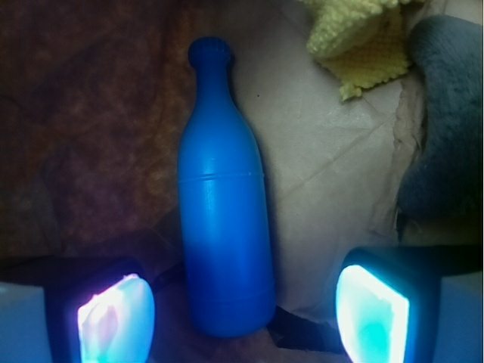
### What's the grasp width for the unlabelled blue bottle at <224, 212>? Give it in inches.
Approximately 1.3 inches.

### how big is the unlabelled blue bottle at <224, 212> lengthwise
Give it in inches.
It measures roughly 4.4 inches.

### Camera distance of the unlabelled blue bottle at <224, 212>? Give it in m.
Somewhere near 0.087 meters.

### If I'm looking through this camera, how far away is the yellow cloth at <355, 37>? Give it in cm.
Its depth is about 6.7 centimeters.

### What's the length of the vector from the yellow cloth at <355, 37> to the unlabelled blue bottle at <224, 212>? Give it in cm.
Best guess: 6.6 centimeters.

